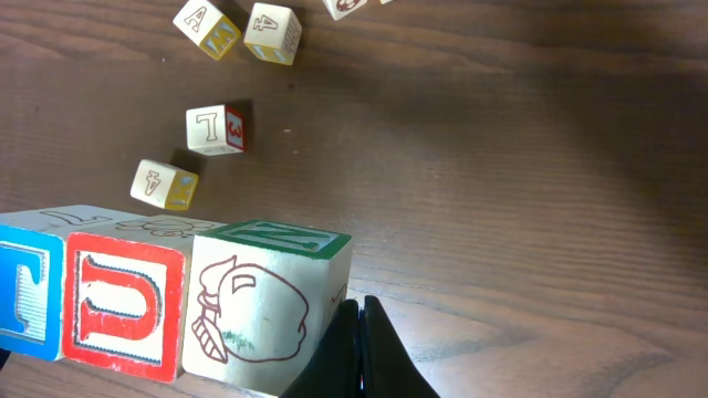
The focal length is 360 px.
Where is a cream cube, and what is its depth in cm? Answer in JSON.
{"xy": [215, 122], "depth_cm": 25.1}
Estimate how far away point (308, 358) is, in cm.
7.0
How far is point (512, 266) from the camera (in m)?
0.241
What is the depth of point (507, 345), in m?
0.240
